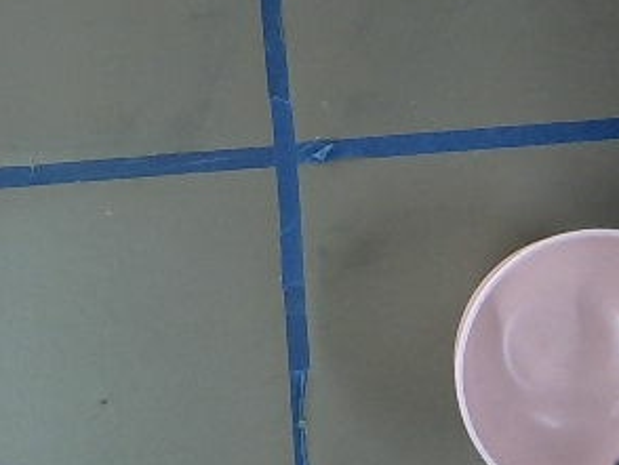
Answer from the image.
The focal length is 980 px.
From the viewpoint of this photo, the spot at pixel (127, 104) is 444mm away.
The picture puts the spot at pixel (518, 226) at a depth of 468mm.
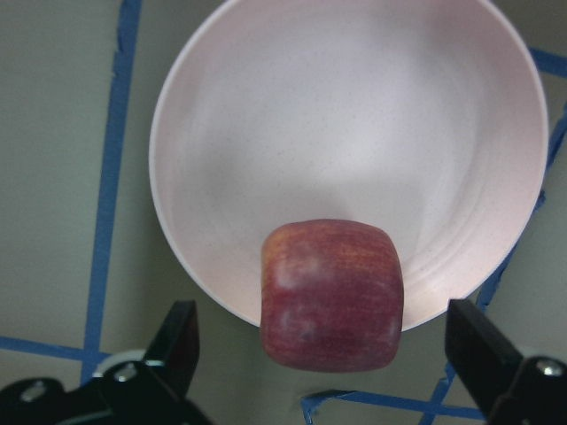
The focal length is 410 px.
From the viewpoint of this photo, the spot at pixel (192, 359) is 139mm away.
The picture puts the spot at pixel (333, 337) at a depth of 177mm.
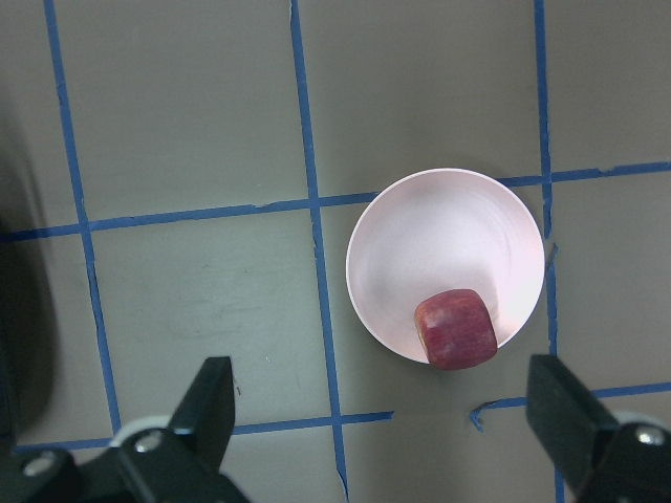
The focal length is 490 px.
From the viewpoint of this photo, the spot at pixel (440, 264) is 507mm away.
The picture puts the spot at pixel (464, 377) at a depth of 526mm.
